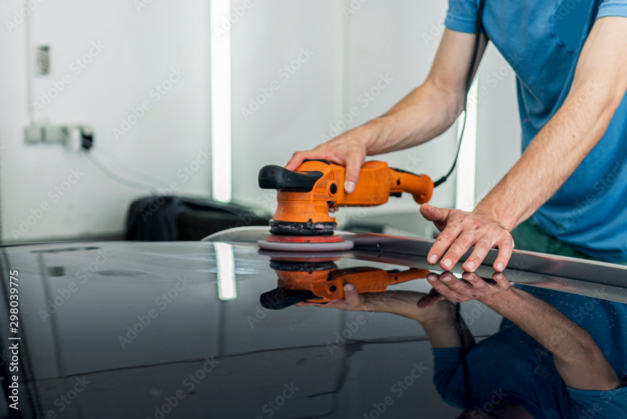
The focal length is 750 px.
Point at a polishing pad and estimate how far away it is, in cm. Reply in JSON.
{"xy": [305, 245], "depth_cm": 125.7}
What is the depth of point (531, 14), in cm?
148.9
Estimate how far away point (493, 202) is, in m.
1.208
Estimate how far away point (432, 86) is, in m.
1.718
